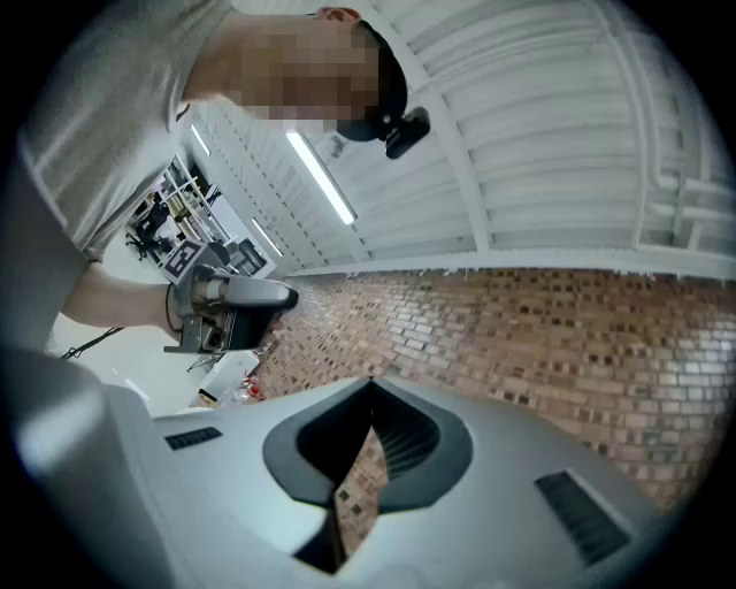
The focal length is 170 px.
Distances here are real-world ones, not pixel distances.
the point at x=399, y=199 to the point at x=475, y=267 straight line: 1.00 m
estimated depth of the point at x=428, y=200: 1.44 m
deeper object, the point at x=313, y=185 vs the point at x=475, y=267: The point at x=313, y=185
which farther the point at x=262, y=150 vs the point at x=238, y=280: The point at x=262, y=150
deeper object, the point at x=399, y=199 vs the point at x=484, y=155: The point at x=399, y=199
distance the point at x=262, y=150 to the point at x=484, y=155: 3.26 m
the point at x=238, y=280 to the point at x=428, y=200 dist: 1.66 m
